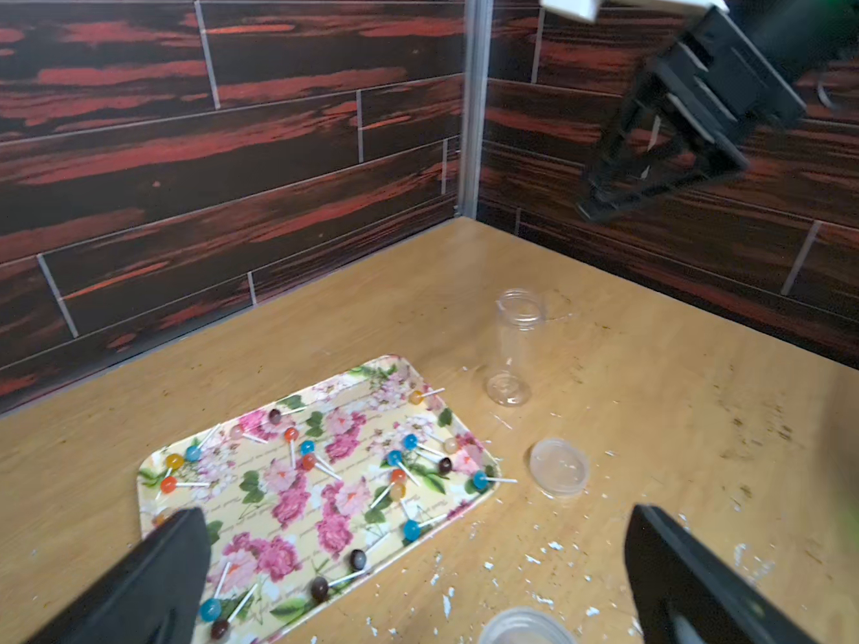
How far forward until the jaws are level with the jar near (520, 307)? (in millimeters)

340 mm

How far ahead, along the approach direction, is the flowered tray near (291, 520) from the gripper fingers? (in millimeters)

190 mm

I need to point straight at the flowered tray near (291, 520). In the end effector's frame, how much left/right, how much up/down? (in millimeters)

102 mm to the left; 256 mm down

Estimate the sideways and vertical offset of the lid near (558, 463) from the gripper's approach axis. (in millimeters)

149 mm to the right; 256 mm down

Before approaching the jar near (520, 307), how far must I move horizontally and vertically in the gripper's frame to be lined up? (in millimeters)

119 mm to the right; 141 mm down

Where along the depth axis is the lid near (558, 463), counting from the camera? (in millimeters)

432 mm

